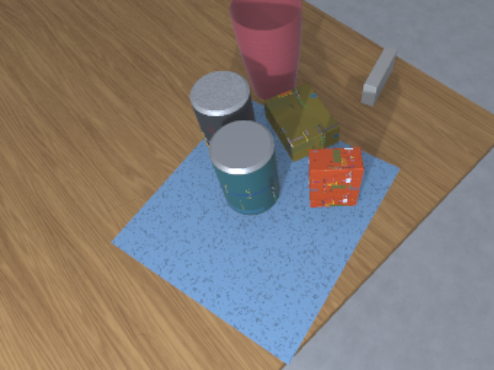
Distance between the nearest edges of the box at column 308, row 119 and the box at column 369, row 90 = 0.067 meters
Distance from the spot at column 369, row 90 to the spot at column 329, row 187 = 0.185 meters
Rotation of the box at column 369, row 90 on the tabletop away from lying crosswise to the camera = 59 deg
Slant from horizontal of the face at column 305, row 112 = 0 deg
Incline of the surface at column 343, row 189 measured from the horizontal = 90 deg
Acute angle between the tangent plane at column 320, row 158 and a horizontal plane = 0 deg
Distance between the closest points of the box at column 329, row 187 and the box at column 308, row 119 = 0.045 meters
